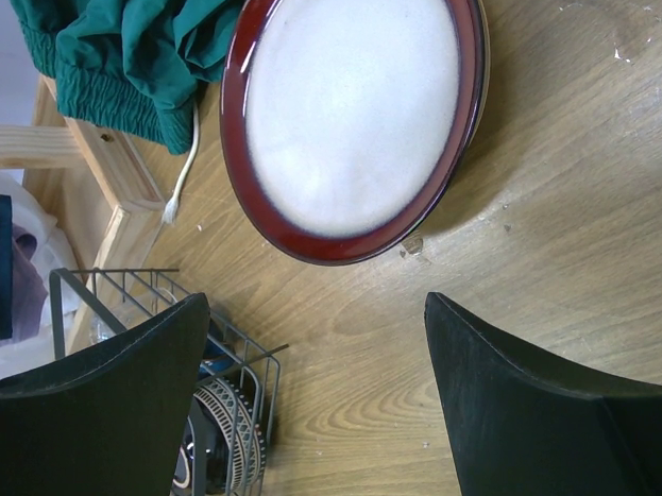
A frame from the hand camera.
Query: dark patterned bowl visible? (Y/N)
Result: Y
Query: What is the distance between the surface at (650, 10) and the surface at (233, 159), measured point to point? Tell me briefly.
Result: About 25.4 cm.
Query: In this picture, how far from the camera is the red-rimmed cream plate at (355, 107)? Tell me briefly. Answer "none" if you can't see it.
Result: The depth is 22.9 cm.
